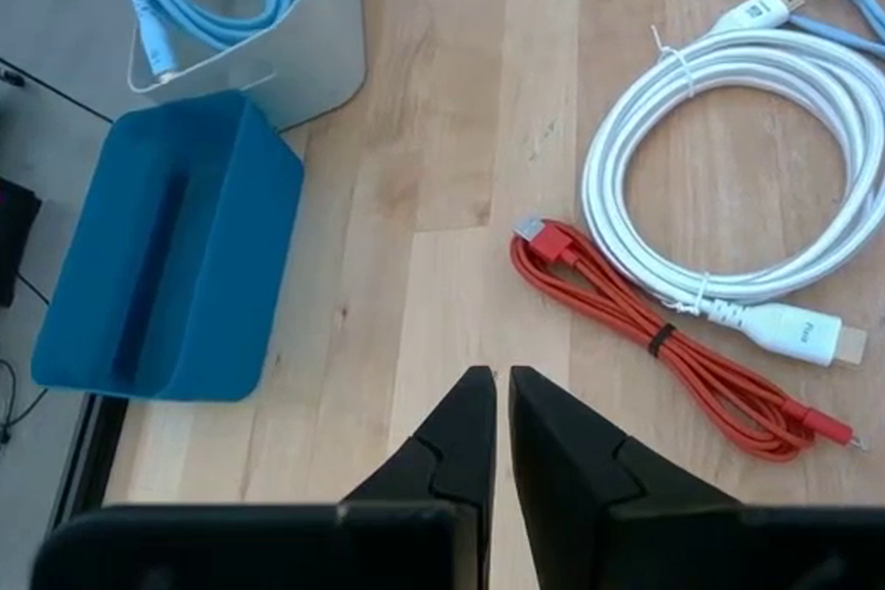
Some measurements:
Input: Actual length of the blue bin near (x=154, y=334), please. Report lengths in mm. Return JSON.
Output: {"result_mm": 204}
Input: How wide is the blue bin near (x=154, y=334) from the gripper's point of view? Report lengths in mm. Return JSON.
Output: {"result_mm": 135}
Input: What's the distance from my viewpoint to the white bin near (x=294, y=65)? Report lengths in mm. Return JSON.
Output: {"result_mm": 356}
